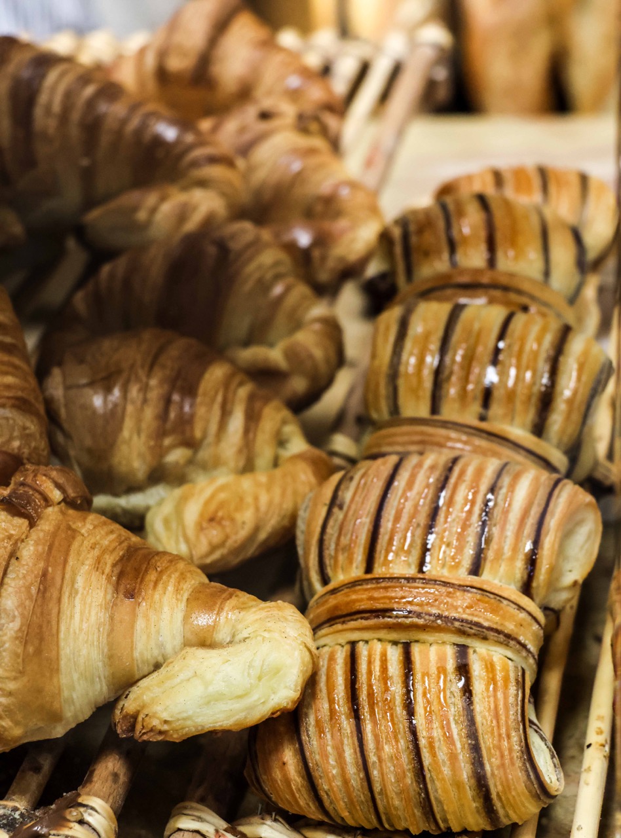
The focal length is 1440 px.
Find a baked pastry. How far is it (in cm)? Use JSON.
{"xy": [215, 307], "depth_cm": 59.0}
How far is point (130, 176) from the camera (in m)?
0.635
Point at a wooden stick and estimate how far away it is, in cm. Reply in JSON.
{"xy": [404, 101], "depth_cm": 85.5}
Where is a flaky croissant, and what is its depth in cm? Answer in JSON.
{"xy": [426, 644], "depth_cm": 44.7}
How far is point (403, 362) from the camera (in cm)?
54.5
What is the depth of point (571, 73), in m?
1.043
